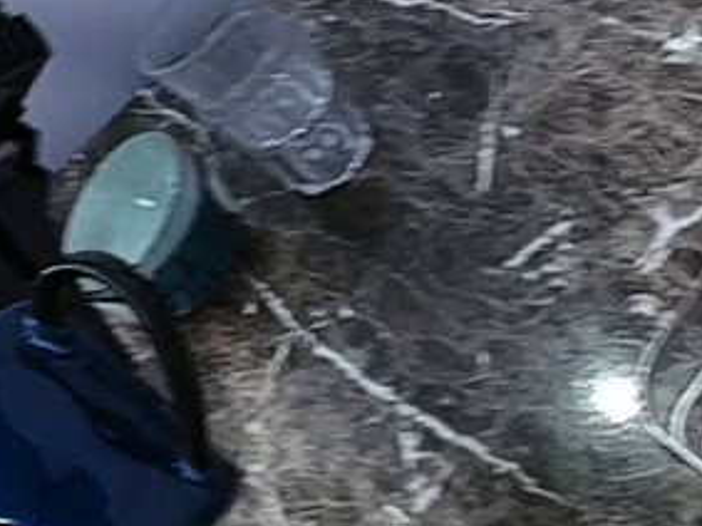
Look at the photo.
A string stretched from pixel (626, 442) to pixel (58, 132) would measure 23.5 in.
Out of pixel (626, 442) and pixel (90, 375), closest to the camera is pixel (90, 375).
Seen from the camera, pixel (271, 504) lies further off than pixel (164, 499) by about 8.4 in.
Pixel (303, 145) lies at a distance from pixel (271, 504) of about 8.3 in.
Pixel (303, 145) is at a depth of 19.9 in.
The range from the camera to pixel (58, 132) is 29.8 in.
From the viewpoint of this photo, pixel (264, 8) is 18.0 in away.
